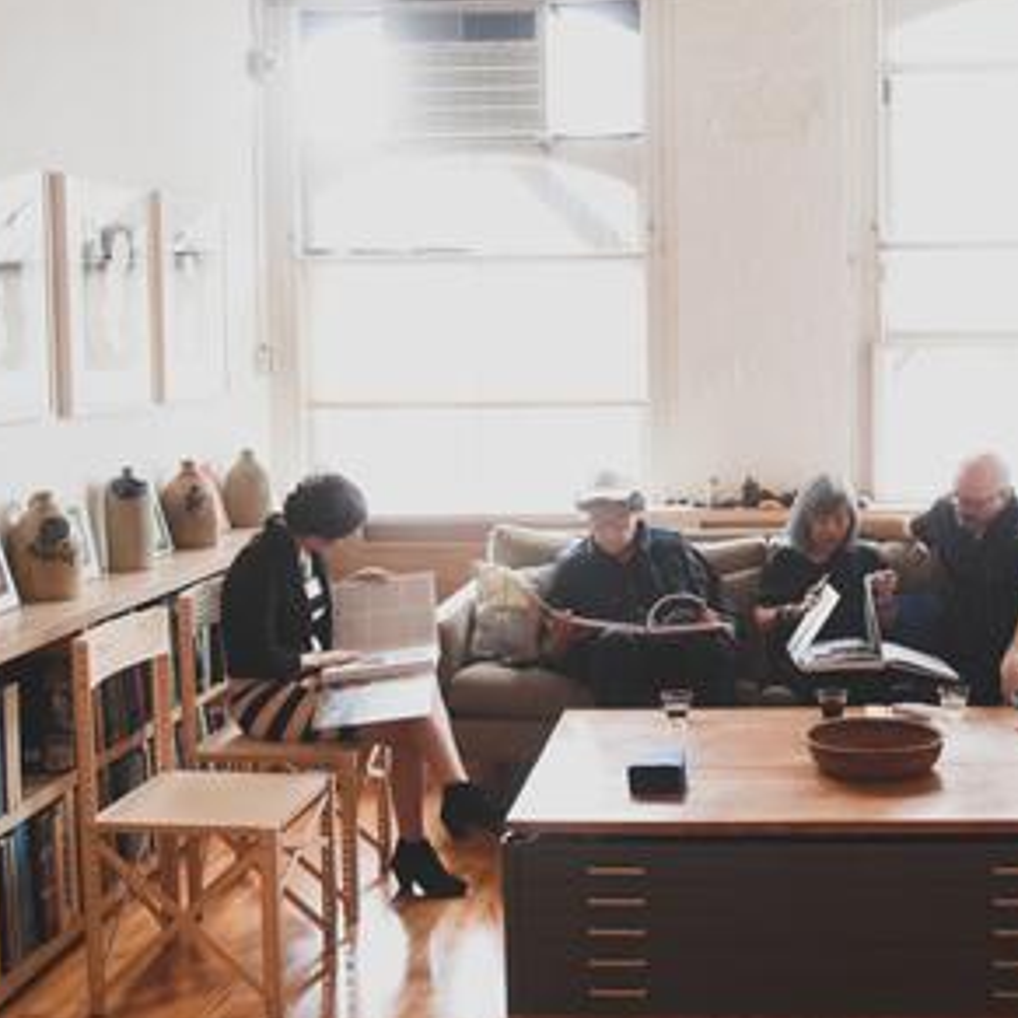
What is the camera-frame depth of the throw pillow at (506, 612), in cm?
548.0
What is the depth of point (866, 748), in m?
3.959
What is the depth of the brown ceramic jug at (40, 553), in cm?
445.7
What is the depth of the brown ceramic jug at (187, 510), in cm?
546.9
